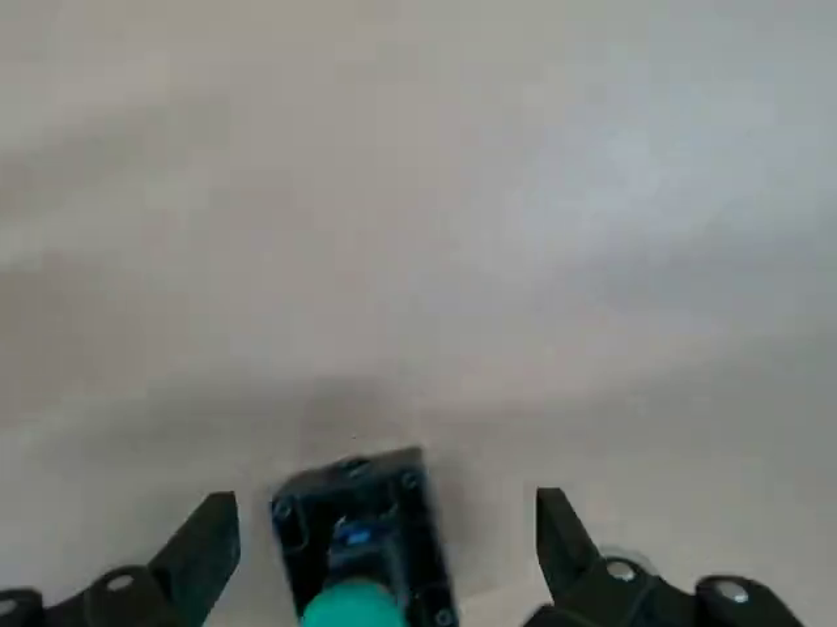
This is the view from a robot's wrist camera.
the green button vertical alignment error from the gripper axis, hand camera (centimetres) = down by 5.9
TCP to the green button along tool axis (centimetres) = 3.0
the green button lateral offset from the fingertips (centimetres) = left by 1.8
